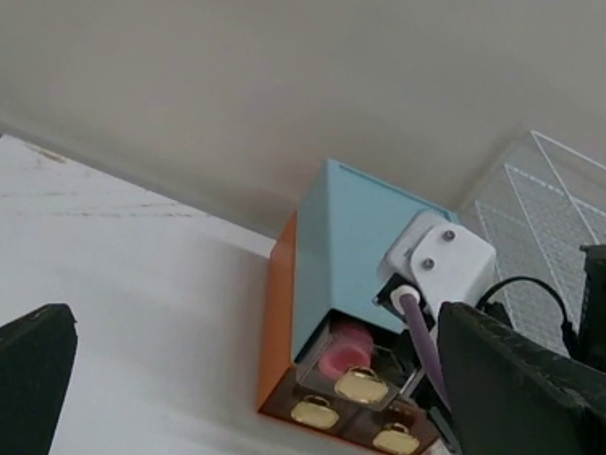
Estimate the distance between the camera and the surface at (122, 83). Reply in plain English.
Approximately 69.3 cm.
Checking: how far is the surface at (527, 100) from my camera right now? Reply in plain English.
The depth is 69.2 cm.
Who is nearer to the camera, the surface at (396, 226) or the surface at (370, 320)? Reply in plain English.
That's the surface at (370, 320).
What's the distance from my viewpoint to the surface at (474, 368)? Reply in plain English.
The camera is 12.0 cm from the surface at (474, 368).
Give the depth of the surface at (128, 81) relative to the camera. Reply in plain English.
69.2 cm or so.
